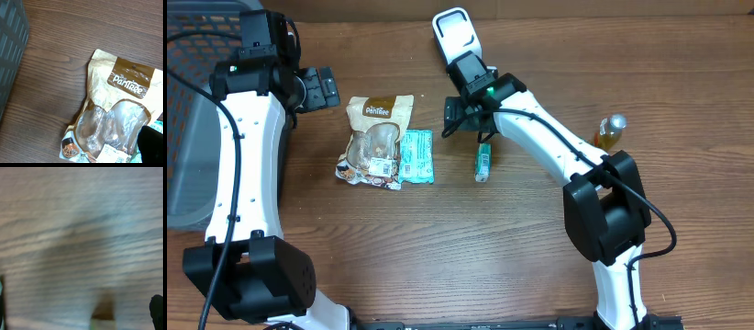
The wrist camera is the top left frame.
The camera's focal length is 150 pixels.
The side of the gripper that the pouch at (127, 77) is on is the right.
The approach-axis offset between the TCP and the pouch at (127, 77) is 18 cm.
